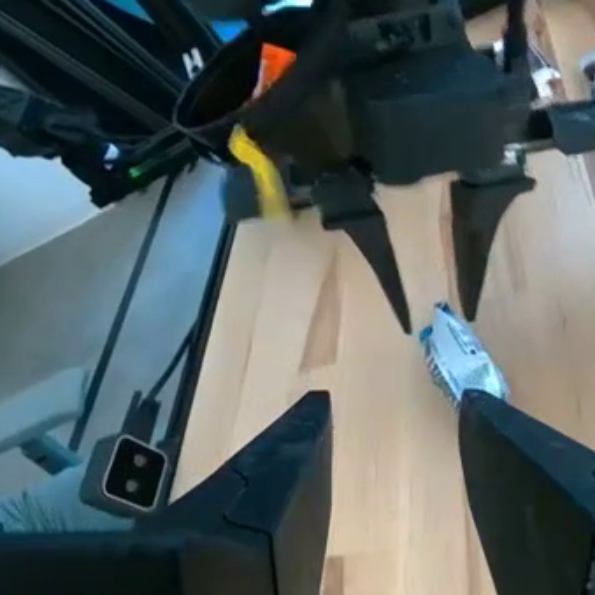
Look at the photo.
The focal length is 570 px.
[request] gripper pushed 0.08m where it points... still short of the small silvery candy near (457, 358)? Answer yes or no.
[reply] yes
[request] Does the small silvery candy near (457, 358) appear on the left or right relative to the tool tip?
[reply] right
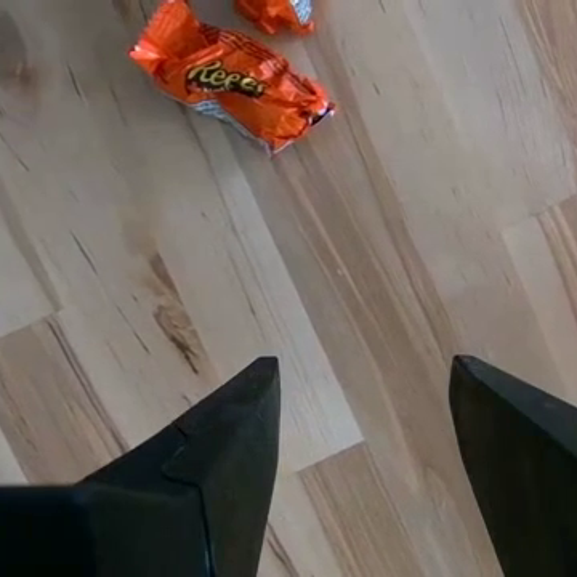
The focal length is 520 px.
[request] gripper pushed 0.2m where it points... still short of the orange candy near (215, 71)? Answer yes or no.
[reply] no
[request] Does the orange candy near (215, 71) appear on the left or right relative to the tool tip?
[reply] left
